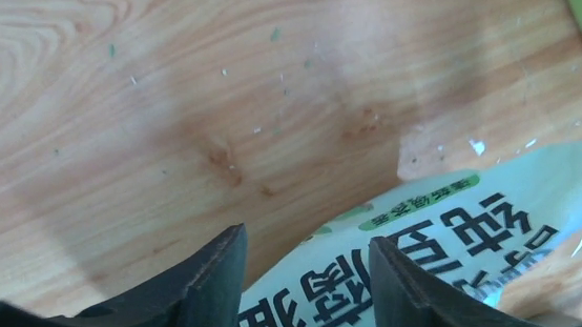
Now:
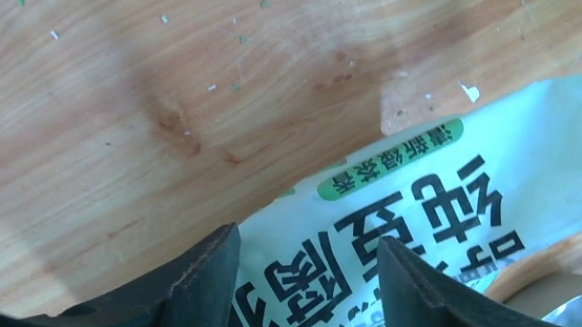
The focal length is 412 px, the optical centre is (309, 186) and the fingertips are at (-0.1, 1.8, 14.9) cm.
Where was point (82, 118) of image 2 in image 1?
[146, 149]
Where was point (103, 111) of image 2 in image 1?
[164, 144]
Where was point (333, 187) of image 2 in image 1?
[371, 222]
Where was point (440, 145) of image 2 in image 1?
[461, 189]
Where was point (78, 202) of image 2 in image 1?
[133, 219]
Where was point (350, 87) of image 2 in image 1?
[373, 136]
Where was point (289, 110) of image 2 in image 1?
[320, 153]
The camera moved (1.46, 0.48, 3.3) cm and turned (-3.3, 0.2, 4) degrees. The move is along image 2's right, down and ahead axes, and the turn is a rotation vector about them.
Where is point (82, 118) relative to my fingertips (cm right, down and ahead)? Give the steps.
Same point in image 1: (146, 149)
Lens distortion: small
Corrected for the turn = (146, 149) rotated by (3.3, -0.2, -4) degrees = (140, 137)
Disparity in x = 140 - 82 = 58 px
Pixels from centre = 140 - 309 = -169 px
Depth = (focal length * move right - pixels from centre * move ahead) / disparity = (412 * 1.46 - (-169) * 3.3) / 58 = (601.52 - (-557.7)) / 58 = 1159.22 / 58 = 20.0 cm
Right of the camera = (x - centre x) * depth / focal length = (82 - 309) * 20.0 / 412 = -11.0 cm
Down from the camera = (y - centre y) * depth / focal length = (118 - 186) * 20.0 / 412 = -3.3 cm
From the fingertips = (right, down, depth) - fingertips = (-11.0, -3.3, 20.0) - (-0.1, 1.8, 14.9) = (-10.9, -5.1, 5.1) cm
Between the fingers? no
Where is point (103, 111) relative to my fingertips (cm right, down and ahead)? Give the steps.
Same point in image 1: (164, 144)
Lens distortion: small
Corrected for the turn = (164, 144) rotated by (3.3, -0.2, -4) degrees = (158, 130)
Disparity in x = 158 - 103 = 55 px
Pixels from centre = 158 - 309 = -151 px
Depth = (focal length * move right - pixels from centre * move ahead) / disparity = (412 * 1.46 - (-151) * 3.3) / 55 = (601.52 - (-498.3)) / 55 = 1099.82 / 55 = 20.0 cm
Right of the camera = (x - centre x) * depth / focal length = (103 - 309) * 20.0 / 412 = -10.0 cm
Down from the camera = (y - centre y) * depth / focal length = (111 - 186) * 20.0 / 412 = -3.6 cm
From the fingertips = (right, down, depth) - fingertips = (-10.0, -3.6, 20.0) - (-0.1, 1.8, 14.9) = (-9.9, -5.4, 5.1) cm
Between the fingers? no
